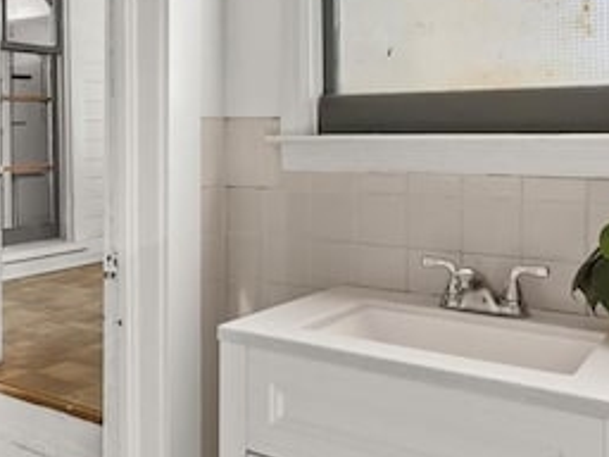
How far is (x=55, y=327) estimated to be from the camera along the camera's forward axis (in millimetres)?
2663

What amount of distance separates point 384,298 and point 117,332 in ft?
1.89

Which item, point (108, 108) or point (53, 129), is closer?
point (108, 108)

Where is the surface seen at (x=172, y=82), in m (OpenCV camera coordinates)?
(-0.28, -0.31, 1.56)

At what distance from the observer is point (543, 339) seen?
4.79ft

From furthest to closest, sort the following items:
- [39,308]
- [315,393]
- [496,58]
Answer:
[39,308] → [496,58] → [315,393]

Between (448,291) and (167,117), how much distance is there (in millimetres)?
663

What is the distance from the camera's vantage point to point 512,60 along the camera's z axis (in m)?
1.57

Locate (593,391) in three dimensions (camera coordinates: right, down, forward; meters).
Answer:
(0.38, 0.21, 1.13)

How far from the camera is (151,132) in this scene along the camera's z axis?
1.58m

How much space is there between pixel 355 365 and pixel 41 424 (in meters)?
1.13

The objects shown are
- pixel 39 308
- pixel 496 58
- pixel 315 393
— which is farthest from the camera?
pixel 39 308

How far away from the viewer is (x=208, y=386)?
1764 mm

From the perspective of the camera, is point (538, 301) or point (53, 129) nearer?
point (538, 301)

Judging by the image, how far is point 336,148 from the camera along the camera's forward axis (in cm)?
169

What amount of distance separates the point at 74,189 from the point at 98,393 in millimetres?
1611

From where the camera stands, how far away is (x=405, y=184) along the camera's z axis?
1634mm

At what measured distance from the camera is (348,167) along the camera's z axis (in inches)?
66.5

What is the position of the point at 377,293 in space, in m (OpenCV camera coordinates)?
(0.14, 0.13, 1.69)

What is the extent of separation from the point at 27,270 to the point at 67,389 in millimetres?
1376

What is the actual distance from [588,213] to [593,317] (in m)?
0.19

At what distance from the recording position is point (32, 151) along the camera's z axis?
3.29 meters
